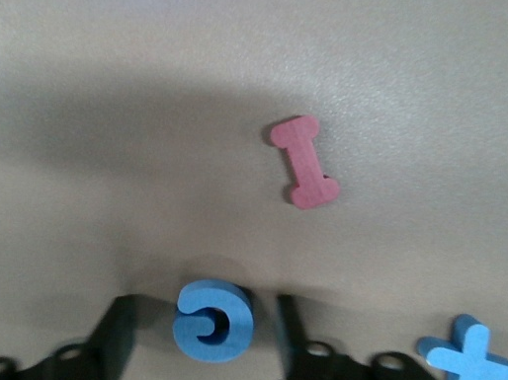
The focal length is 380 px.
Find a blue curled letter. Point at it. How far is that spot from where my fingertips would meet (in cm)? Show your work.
Where the fingertips would meet: at (203, 312), depth: about 16.4 cm
Blue curled letter: at (213, 320), depth: about 14.6 cm
Ahead = object depth - fingertip depth = 14.6 - 16.4 = -1.8 cm
Right of the fingertips: about 0.5 cm
Down from the fingertips: about -0.3 cm
Total distance = sqrt(ahead^2 + right^2 + down^2) = sqrt((-1.8)^2 + 0.5^2 + (-0.3)^2) = 1.9 cm
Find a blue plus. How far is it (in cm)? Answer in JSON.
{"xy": [471, 361], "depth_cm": 14.0}
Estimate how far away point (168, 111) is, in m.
0.14
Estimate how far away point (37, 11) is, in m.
0.13
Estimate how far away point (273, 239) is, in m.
0.14
